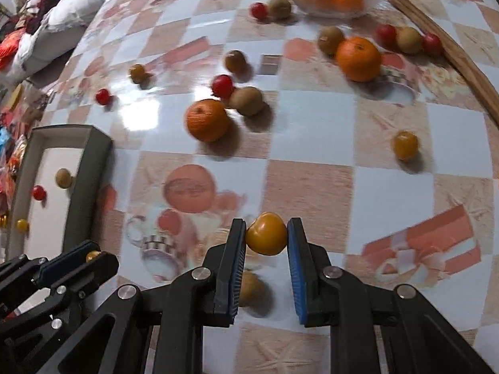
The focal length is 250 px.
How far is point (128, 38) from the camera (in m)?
0.303
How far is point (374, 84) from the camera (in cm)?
19.0
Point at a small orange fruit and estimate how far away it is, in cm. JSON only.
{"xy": [358, 58], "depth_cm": 16.9}
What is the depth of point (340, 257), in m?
0.157
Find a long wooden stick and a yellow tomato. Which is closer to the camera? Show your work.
Long wooden stick: at (458, 55), depth ~ 16.6 cm
Yellow tomato: at (267, 235), depth ~ 10.7 cm
Compare the depths: 10.7 < 16.6
Closer: yellow tomato
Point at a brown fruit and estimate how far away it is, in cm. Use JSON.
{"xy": [329, 38], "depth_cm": 18.9}
